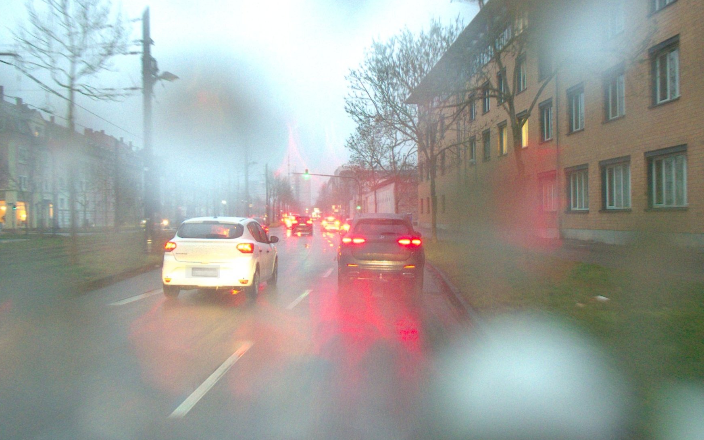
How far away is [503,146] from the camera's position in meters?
42.2

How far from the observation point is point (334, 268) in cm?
1312

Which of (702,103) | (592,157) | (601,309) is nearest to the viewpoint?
(601,309)

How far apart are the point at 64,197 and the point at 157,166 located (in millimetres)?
6527

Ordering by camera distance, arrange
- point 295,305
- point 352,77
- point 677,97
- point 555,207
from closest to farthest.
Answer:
point 295,305
point 677,97
point 352,77
point 555,207

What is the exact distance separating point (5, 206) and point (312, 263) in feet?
258

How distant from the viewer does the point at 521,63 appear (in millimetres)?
17209

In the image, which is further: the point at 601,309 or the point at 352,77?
the point at 352,77

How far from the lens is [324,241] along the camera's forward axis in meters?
13.2

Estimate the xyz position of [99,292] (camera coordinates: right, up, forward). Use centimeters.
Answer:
(-519, -141, 1342)

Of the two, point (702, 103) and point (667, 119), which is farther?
point (667, 119)

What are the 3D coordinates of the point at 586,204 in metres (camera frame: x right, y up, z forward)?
(10.80, 0.69, 29.95)

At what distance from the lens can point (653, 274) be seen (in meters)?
13.0

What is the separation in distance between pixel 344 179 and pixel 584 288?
4.99 m

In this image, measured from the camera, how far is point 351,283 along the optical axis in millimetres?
13118

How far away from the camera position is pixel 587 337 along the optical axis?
24.8ft

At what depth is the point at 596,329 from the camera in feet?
25.0

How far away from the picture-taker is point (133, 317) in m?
11.0

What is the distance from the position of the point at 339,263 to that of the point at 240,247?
2.48 meters

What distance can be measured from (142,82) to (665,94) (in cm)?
1875

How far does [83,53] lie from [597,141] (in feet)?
67.4

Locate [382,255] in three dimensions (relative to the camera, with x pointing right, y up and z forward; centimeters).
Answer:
(62, -68, 1315)

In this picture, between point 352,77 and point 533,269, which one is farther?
point 352,77
